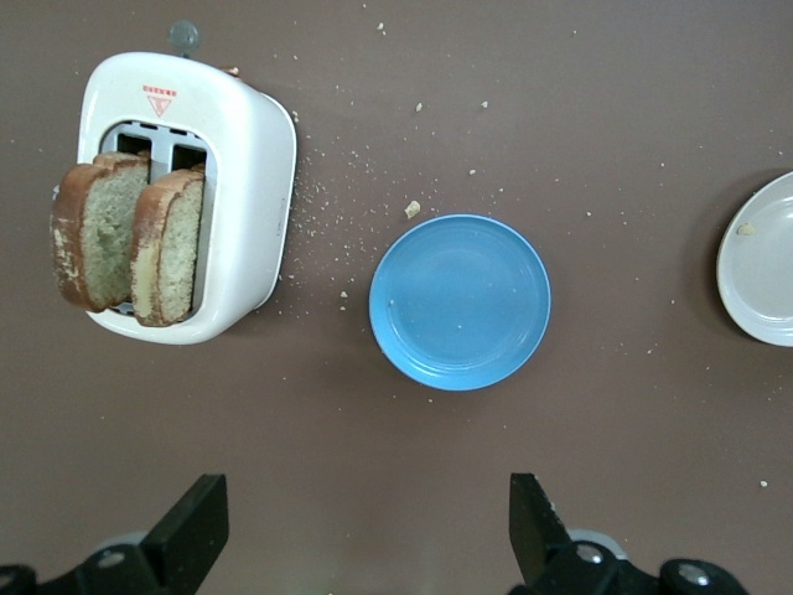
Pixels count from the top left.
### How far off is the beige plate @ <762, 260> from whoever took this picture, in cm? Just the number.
52.6

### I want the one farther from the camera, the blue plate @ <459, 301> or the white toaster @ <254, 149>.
blue plate

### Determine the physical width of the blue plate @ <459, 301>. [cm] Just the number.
20.0

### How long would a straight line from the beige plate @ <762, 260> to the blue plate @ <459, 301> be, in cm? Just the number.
33.8

